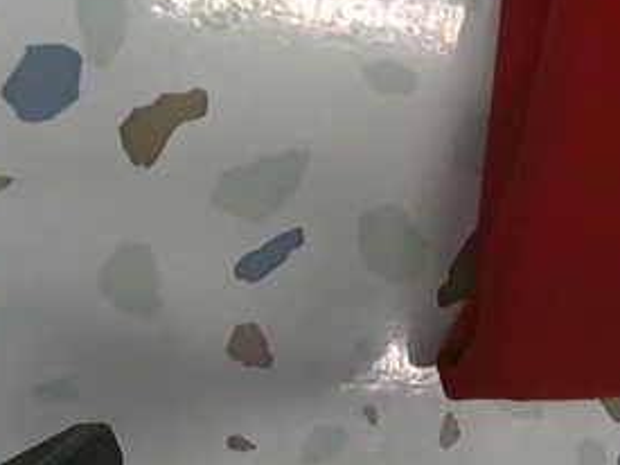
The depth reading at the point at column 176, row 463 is 19 cm.
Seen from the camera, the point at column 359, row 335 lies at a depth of 19 cm.
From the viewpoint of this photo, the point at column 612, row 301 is 18 cm away.
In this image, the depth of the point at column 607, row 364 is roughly 19 cm.
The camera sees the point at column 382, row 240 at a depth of 19 cm.
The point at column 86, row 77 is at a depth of 17 cm.
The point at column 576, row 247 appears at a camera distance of 18 cm.
